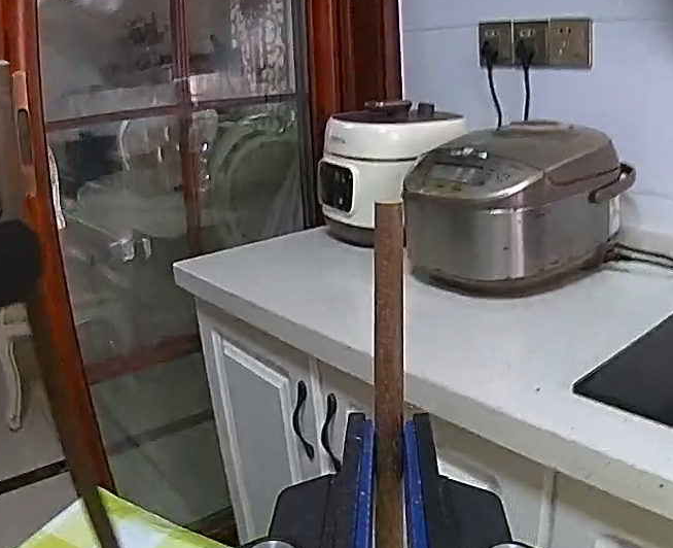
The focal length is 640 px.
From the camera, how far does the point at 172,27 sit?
1.196 m

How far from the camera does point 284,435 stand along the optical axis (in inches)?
38.93

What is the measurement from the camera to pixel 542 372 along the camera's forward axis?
0.631 metres

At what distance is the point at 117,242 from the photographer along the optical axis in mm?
1220

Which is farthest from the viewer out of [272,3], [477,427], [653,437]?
[272,3]

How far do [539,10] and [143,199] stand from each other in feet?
2.795

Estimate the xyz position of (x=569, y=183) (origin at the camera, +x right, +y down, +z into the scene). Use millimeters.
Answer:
(315, -123, 817)

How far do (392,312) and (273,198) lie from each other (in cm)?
136.5

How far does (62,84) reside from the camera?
107.4 centimetres

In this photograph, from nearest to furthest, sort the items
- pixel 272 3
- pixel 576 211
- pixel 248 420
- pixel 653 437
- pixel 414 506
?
pixel 414 506 → pixel 653 437 → pixel 576 211 → pixel 248 420 → pixel 272 3

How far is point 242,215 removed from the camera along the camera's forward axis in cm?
141.4

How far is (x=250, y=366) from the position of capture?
103.5 cm

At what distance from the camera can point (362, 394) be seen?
78.9 cm

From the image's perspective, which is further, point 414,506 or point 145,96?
point 145,96

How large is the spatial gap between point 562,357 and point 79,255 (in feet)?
2.981

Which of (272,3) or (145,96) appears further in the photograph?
(272,3)

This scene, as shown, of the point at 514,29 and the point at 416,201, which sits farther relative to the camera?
the point at 514,29

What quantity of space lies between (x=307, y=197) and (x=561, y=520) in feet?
3.556

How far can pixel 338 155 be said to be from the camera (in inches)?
43.95

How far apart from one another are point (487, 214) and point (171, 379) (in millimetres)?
847

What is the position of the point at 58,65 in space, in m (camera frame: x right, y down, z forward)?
(-0.521, -0.384, 1.057)

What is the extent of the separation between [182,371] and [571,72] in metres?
1.017

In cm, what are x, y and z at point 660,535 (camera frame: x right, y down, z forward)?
(28.0, 23.0, 47.1)
